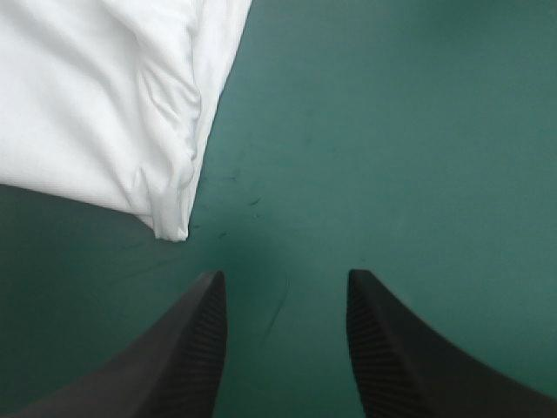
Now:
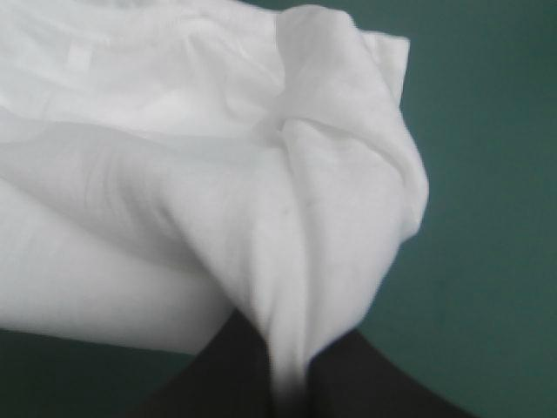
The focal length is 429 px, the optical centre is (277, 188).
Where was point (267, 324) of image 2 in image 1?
moved
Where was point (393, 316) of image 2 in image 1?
[275, 134]
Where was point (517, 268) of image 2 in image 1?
[373, 92]
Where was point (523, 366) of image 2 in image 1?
[379, 168]
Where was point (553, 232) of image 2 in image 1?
[400, 63]
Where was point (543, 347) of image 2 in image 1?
[395, 153]
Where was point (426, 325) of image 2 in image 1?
[302, 140]
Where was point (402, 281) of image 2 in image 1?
[282, 106]
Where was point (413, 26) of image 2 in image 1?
out of view
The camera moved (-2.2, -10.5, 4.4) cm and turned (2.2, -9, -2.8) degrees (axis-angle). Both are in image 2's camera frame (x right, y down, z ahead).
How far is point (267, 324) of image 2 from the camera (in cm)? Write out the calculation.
Match in image 1: it moved, so can't triangulate
Depth by eye ≈ 8.8 cm
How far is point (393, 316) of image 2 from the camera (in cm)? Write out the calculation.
Match in image 1: (275, 134)
Lens distortion: small
Without the rotation = (275, 134) rotated by (-2.2, 9, 2.8) degrees = (345, 152)
Disparity in y = 152 - 316 = -164 px
Pixels from centre = 152 - 188 = -36 px
Depth = (focal length · move down - pixels from centre · move ahead) / disparity = (429 · (-10.5) - (-36) · 4.4) / (-164) = (-4504.5 - (-158.4)) / (-164) = -4346.1 / (-164) = 26.5 cm
